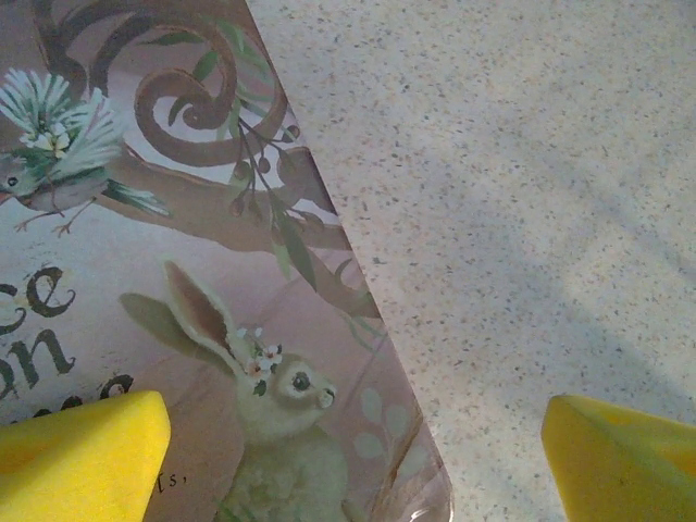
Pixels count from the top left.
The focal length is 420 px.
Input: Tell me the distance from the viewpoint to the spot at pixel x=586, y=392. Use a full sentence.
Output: Relative to the camera, the spot at pixel x=586, y=392 sits at a depth of 24.6 cm.
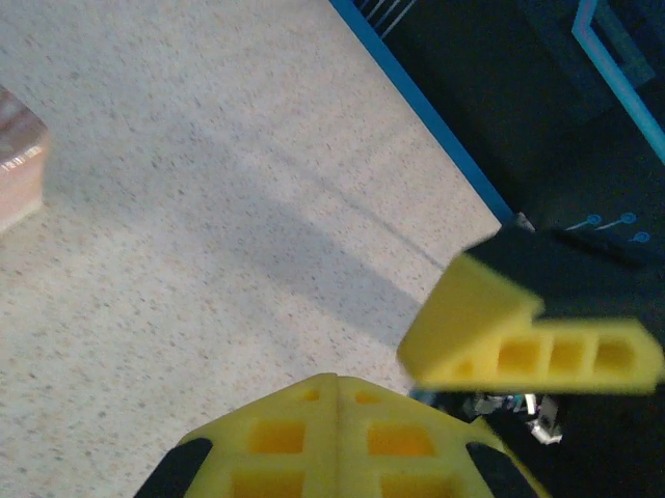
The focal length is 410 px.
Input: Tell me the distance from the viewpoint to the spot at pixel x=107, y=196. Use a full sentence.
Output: Relative to the camera, the spot at pixel x=107, y=196 sits at a depth of 31.5 cm.
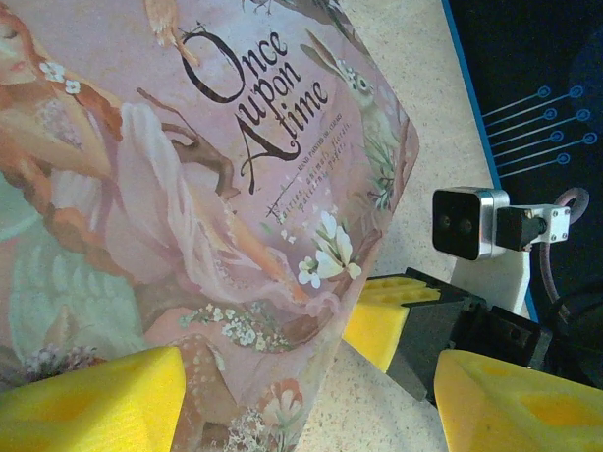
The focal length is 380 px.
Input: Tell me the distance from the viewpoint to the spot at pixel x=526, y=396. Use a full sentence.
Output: Relative to the camera, the spot at pixel x=526, y=396 sits at a depth of 6.8 cm.
